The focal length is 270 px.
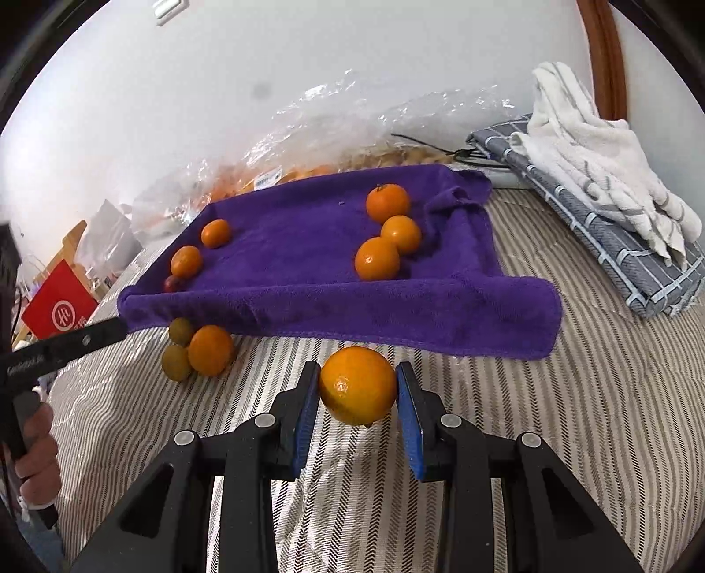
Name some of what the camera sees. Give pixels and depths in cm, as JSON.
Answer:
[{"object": "striped bedding", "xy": [573, 397], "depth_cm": 10.6}, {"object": "orange", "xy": [358, 385], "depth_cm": 10.1}, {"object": "purple towel", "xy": [309, 247], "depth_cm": 25.1}]

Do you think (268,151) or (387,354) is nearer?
(387,354)

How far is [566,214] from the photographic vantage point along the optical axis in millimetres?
182

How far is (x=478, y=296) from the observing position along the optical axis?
0.130 meters

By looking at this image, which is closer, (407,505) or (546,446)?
(546,446)

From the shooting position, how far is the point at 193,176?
39.3 cm

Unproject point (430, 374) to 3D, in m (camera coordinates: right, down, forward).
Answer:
(0.040, 0.041, 0.142)

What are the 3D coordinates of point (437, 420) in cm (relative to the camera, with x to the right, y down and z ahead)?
(2.5, 3.8, 7.7)

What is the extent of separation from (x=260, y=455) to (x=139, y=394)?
195mm

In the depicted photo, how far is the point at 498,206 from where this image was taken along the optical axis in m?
0.257

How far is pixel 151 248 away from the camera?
0.411m

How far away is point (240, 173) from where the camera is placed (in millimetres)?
381

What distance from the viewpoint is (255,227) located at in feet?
1.032

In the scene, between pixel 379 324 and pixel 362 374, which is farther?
pixel 379 324

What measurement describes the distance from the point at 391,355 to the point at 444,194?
0.128 meters

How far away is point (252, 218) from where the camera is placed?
0.330 metres

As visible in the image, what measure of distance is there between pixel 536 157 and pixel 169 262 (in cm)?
42.0

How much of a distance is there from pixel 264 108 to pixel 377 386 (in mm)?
499
